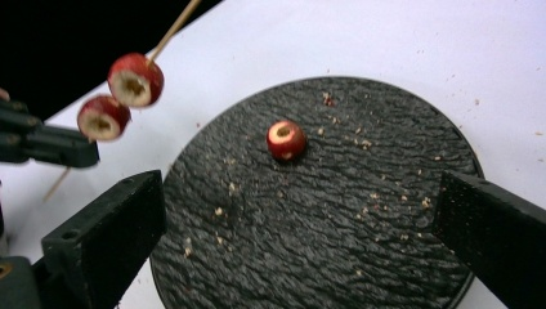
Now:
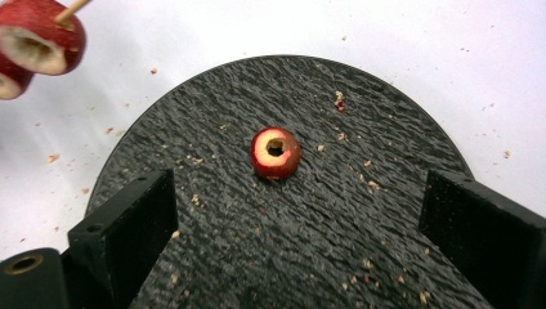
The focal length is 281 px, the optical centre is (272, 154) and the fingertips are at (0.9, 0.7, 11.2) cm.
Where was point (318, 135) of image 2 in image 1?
[317, 125]
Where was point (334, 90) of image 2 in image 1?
[321, 94]
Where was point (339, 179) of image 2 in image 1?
[338, 148]
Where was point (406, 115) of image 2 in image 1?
[378, 91]
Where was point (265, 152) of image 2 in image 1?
[277, 136]
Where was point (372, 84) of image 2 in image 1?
[348, 81]
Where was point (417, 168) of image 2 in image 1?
[399, 121]
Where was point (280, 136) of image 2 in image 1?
[286, 124]
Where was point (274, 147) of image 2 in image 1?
[283, 132]
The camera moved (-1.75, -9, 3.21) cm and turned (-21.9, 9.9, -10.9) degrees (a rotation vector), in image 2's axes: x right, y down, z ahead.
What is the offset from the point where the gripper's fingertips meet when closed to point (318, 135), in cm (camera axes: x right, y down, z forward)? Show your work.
Same point in image 1: (317, 125)
Lens distortion: small
With the camera's turn undone = (317, 125) rotated by (21.9, -9.9, 10.9) degrees = (286, 14)
Disparity in y = 14 - 135 = -121 px
Pixels from centre = 14 - 154 = -140 px
Depth = (focal length × move down - pixels from centre × move ahead) / disparity = (281 × (-9) - (-140) × 3.21) / (-121) = (-2529 - (-449.4)) / (-121) = -2079.6 / (-121) = 17.2 cm
Right of the camera = (x - centre x) × depth / focal length = (318 - 272) × 17.2 / 281 = 2.8 cm
Down from the camera = (y - centre y) × depth / focal length = (135 - 154) × 17.2 / 281 = -1.2 cm
From the fingertips = (right, down, depth) - fingertips = (2.8, -1.2, 17.2) - (0.9, 0.7, 11.2) = (1.9, -1.9, 6.0) cm
Is that point where the fingertips would close? no
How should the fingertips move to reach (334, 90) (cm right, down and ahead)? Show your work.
Same point in image 1: (321, 94)
Lens distortion: small
With the camera's turn undone = (321, 94) rotated by (21.9, -9.9, 10.9) degrees = (299, -24)
Disparity in y = -24 - 90 = -114 px
Pixels from centre = -24 - 154 = -178 px
Depth = (focal length × move down - pixels from centre × move ahead) / disparity = (281 × (-9) - (-178) × 3.21) / (-114) = (-2529 - (-571.38)) / (-114) = -1957.62 / (-114) = 17.2 cm
Right of the camera = (x - centre x) × depth / focal length = (334 - 272) × 17.2 / 281 = 3.8 cm
Down from the camera = (y - centre y) × depth / focal length = (90 - 154) × 17.2 / 281 = -3.9 cm
From the fingertips = (right, down, depth) - fingertips = (3.8, -3.9, 17.2) - (0.9, 0.7, 11.2) = (2.9, -4.6, 6.0) cm
Is that point where the fingertips would close? no
